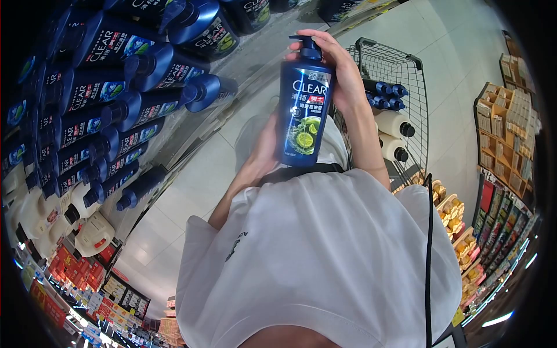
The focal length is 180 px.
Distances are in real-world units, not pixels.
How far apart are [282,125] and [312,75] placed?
0.099 meters

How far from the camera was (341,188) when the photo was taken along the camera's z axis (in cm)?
28.7

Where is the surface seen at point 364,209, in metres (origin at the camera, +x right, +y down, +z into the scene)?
(0.133, 0.049, 0.237)

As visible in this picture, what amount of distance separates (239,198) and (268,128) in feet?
0.464

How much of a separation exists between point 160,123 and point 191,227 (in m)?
0.284

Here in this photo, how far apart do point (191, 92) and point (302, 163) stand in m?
0.244

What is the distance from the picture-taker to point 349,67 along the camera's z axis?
0.203m

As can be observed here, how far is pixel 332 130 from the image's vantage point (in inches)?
19.10

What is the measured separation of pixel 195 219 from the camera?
1.276 ft

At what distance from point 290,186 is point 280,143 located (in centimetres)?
8.0

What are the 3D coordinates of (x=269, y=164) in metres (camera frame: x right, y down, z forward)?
(-0.011, -0.023, 0.359)

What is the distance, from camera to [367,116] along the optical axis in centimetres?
25.2

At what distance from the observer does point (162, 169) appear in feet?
1.859

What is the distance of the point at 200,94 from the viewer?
279 millimetres

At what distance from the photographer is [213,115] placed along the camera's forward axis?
19.57 inches

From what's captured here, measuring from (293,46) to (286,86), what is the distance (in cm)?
7.3

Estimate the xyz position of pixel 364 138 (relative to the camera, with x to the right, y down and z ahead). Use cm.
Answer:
(15.7, -6.6, 27.9)

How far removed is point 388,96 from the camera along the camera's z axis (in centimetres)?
65.8
